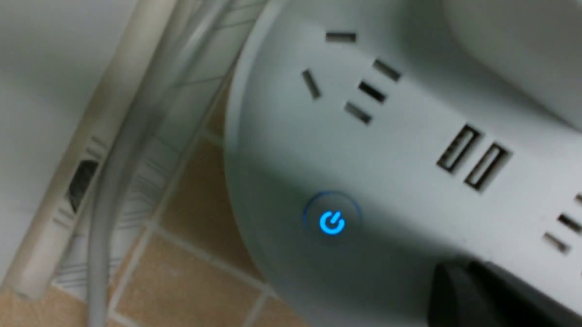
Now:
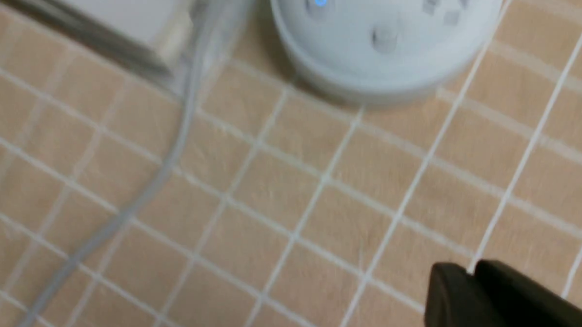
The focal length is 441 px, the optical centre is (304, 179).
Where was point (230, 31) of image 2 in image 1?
[153, 177]
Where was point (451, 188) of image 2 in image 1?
out of view
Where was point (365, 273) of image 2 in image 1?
out of view
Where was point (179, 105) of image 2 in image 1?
[77, 302]
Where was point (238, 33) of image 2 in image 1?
[170, 181]
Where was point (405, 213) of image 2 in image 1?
out of view
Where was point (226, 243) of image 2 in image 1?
out of view
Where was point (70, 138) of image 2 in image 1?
out of view
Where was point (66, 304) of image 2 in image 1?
out of view
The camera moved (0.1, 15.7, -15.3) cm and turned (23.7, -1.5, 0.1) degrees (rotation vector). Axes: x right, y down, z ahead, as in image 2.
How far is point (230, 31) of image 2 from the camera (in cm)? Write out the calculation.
In image 1: (153, 177)
Lens distortion: small
Corrected for the turn = (153, 177) rotated by (-23.7, 1.5, -0.1) degrees = (153, 370)
Parallax in y = 370 - 31 = 339 px
Pixels from centre = 370 - 179 = 191 px
Depth = (focal length * move down - pixels from centre * move ahead) / parallax = (441 * 15.7 - 191 * (-15.3)) / 339 = (6923.7 - (-2922.3)) / 339 = 9846 / 339 = 29.0 cm
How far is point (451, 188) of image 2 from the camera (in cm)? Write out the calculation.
In image 1: out of view, so can't triangulate
Depth by eye: about 26.3 cm
